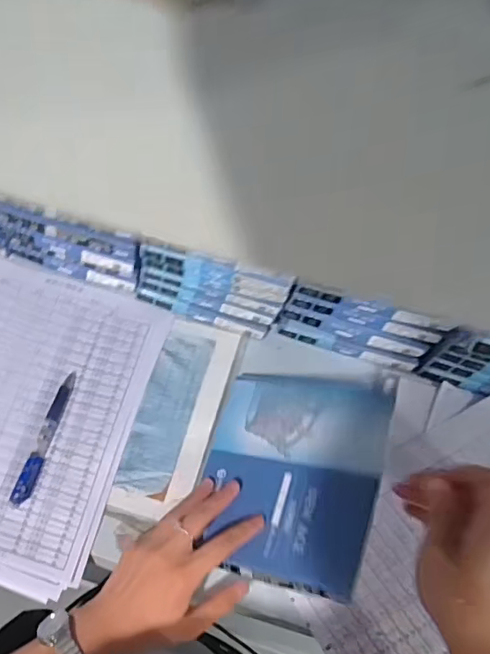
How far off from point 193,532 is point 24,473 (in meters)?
0.163

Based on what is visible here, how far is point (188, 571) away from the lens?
1.293 feet

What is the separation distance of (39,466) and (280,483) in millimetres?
215

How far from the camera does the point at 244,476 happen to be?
47.2 cm

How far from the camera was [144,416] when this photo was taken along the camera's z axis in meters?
0.508

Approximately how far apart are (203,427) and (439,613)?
0.796 ft

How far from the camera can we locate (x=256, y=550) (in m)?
0.428

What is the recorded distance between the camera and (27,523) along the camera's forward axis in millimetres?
429

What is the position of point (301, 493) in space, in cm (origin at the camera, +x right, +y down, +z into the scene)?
(4.4, 14.6, 45.1)

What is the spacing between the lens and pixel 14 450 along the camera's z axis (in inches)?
18.16

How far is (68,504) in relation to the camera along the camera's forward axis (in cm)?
44.6

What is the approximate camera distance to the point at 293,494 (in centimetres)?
45.3

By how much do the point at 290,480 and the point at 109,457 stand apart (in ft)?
0.536

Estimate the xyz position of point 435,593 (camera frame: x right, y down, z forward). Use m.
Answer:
(0.128, 0.190, 0.377)

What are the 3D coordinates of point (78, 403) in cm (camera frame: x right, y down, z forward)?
(-16.2, 8.1, 50.4)

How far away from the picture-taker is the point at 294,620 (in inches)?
17.40
